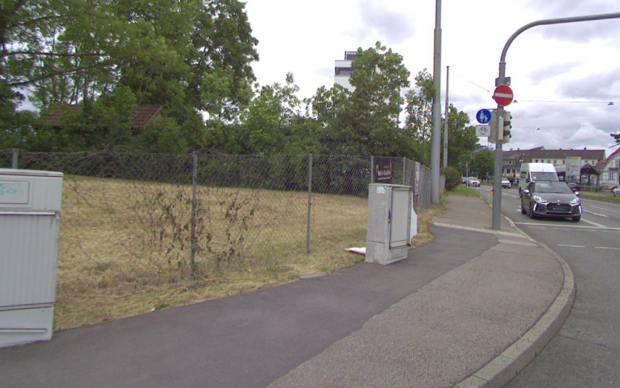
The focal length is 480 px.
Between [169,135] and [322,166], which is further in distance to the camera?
[169,135]

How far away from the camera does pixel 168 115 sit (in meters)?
27.7

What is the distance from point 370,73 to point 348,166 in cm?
610

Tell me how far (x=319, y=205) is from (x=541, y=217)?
28.8 ft

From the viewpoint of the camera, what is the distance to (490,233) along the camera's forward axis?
1098 centimetres

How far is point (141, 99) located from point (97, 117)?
238 centimetres

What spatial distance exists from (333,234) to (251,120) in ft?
45.0

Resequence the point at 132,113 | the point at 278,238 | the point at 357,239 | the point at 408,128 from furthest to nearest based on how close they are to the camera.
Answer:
1. the point at 132,113
2. the point at 408,128
3. the point at 357,239
4. the point at 278,238

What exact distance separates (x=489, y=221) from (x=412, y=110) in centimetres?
732

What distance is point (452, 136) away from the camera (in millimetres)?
49301

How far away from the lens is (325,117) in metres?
21.0

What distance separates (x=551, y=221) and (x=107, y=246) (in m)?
14.9

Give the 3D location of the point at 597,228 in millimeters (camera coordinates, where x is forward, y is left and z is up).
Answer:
(14731, -8676, -996)

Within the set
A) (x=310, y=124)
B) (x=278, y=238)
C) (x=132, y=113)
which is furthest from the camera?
(x=132, y=113)

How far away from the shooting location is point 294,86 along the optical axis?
22798mm

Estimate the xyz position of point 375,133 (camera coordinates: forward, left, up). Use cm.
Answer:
(1907, -263, 232)

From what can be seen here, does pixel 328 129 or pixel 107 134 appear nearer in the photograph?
pixel 328 129

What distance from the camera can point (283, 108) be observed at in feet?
73.6

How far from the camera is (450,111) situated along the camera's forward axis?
50203mm

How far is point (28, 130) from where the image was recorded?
85.1ft

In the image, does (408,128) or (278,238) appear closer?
(278,238)

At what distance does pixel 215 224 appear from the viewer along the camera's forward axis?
30.7 feet

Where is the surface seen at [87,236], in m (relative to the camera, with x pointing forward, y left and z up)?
(7.46, 3.48, -0.64)
